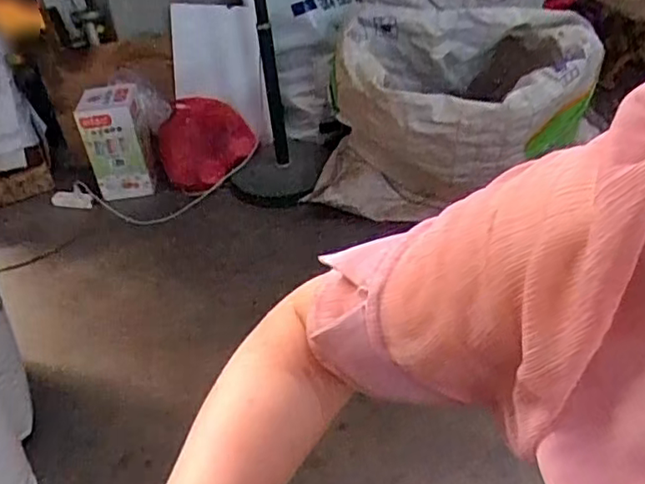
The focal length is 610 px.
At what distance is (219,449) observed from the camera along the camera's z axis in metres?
0.35

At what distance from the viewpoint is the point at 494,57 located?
1.59 meters

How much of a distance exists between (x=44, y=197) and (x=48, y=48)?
1.484 feet

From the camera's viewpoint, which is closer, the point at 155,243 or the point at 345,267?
the point at 345,267

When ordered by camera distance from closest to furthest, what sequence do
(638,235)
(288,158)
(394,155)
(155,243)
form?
(638,235) → (394,155) → (155,243) → (288,158)

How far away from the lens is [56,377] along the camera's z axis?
4.262 feet

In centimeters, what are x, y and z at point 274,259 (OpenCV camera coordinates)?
(-11.3, 4.3, 145.9)

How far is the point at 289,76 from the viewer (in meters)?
1.69

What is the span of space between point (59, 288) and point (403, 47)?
103.8cm

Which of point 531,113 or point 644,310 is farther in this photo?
point 531,113

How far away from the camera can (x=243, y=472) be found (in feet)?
1.15

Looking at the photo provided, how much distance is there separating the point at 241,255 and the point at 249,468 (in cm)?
109.9

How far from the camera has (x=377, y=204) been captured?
1.50 meters

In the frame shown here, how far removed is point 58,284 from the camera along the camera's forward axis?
1.50 metres

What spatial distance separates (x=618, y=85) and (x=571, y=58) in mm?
641

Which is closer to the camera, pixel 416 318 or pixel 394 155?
pixel 416 318

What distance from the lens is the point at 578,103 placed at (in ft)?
4.56

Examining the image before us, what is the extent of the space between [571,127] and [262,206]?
782mm

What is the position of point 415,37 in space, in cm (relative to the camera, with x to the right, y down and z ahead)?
(23.8, -52.1, 155.5)

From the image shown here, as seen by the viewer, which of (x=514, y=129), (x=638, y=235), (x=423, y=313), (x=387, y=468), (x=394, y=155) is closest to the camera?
(x=638, y=235)

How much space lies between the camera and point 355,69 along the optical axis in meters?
1.40

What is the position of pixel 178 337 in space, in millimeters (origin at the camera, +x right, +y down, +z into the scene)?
(-322, 213, 1364)

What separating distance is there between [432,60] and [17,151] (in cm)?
123.7
